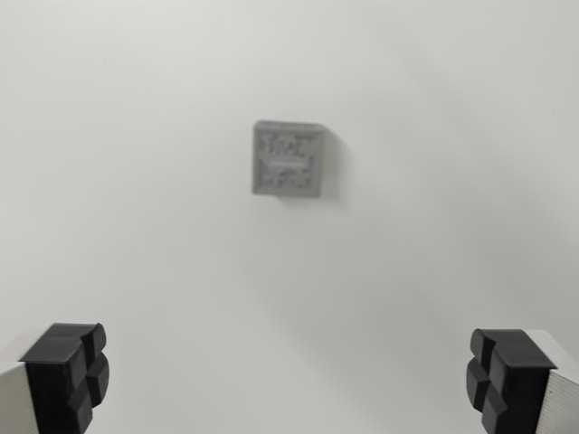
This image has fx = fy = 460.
How much jaw opening does the grey cube require?
A. 0.9 centimeters
B. 1.6 centimeters
C. 2.9 centimeters
D. 5.2 centimeters
D

If I'm looking through this camera, how far away is the grey cube?
A. 35.2 centimeters
B. 18.1 centimeters
A

